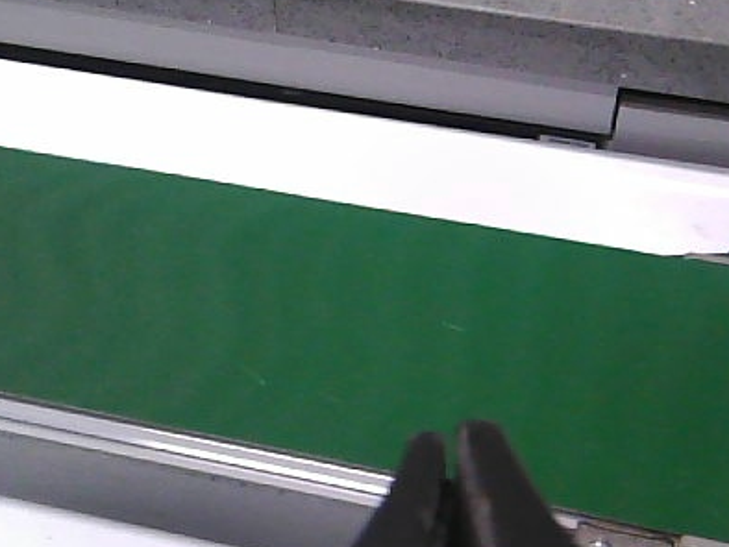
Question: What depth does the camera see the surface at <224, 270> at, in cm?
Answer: 40.0 centimetres

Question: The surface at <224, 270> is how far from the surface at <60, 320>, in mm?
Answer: 67 millimetres

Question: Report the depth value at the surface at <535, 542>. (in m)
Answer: 0.084 metres

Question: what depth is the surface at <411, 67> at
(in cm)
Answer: 56.3 centimetres

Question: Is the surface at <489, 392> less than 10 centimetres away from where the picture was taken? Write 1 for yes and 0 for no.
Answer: 0

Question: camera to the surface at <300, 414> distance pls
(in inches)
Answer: 13.5 inches

